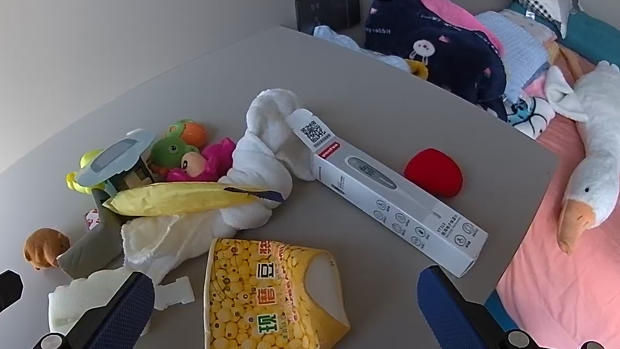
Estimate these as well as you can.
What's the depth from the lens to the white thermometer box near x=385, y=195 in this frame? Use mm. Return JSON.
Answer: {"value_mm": 212}
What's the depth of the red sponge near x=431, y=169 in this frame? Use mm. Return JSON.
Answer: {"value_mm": 232}
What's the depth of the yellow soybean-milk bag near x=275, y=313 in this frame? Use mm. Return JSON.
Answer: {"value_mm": 179}
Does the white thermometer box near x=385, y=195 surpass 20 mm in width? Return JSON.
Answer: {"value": true}
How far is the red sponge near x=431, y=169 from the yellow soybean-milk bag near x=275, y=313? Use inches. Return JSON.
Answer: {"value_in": 6.2}
